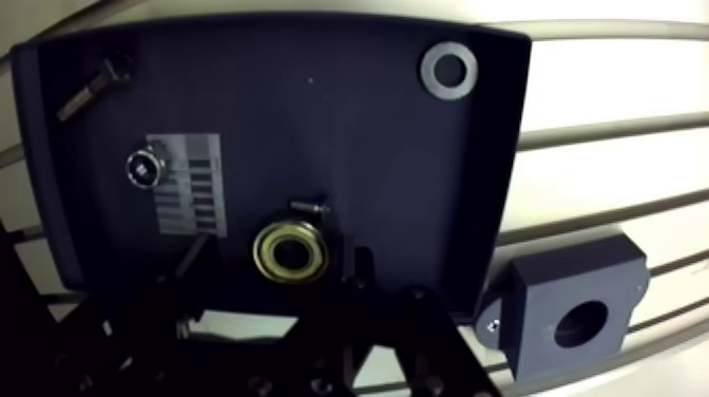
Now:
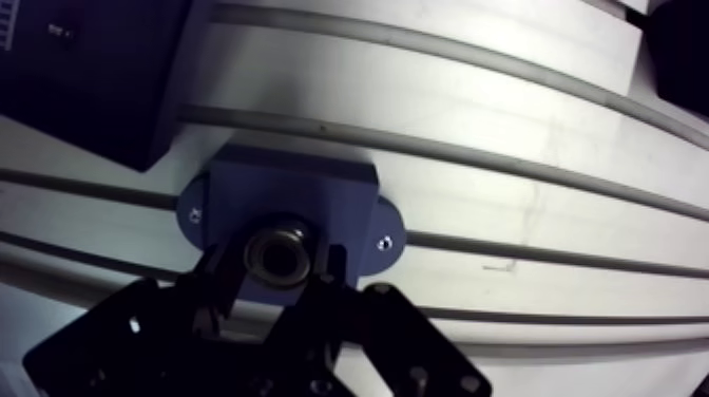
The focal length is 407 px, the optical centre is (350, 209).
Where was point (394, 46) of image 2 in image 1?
[633, 135]
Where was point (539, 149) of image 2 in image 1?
out of view
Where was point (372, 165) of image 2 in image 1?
[623, 233]
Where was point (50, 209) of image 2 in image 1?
hidden
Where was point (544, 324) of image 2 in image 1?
out of view
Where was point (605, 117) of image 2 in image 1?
out of view
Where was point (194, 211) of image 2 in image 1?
[495, 321]
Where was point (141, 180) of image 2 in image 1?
hidden
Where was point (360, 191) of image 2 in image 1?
[637, 264]
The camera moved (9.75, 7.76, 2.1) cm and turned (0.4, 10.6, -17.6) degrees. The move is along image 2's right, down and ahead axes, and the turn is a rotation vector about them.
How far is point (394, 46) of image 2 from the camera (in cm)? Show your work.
Same point in image 1: (633, 135)
Lens distortion: too large to triangulate
Estimated depth ≈ 17.2 cm
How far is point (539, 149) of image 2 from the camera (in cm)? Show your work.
Same point in image 1: out of view, so can't triangulate
Estimated depth ≈ 19.4 cm
